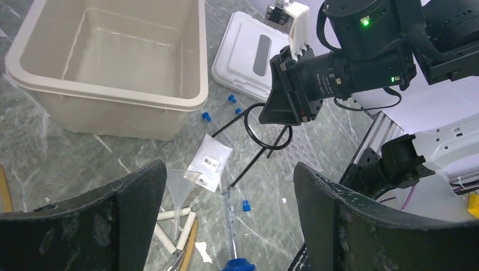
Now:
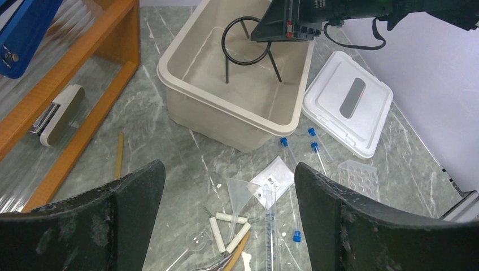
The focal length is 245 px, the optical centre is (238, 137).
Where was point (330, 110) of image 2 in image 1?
[244, 72]
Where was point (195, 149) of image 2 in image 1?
[108, 155]
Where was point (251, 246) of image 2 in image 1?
[202, 233]
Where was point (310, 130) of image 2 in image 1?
[230, 98]
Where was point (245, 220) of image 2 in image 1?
[189, 210]
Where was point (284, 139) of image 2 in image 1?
[206, 114]
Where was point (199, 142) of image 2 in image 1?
[110, 145]
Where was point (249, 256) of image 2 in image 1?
[203, 243]
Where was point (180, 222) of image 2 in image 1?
hidden
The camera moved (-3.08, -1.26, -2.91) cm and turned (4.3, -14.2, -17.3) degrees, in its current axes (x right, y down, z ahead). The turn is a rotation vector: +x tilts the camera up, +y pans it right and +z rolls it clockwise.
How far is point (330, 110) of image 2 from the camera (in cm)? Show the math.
In image 1: (244, 72)
Lens distortion: small
Without the rotation = (244, 72) rotated by (-4.3, 14.2, 17.3) degrees = (322, 103)
Disparity in x = 322 - 330 = -8 px, too small to triangulate
Depth by eye ≈ 58.2 cm
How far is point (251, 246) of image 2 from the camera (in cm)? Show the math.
In image 1: (202, 233)
Lens distortion: small
Without the rotation = (202, 233) rotated by (-4.3, 14.2, 17.3) degrees = (232, 246)
Disparity in x = 232 - 251 = -19 px
Pixels from centre = 232 - 238 = -6 px
Depth = (focal length · move right - pixels from centre · move ahead) / disparity = (245 · (-3.08) - (-6) · (-2.91)) / (-19) = (-754.6 - 17.46) / (-19) = -772.06 / (-19) = 40.6 cm
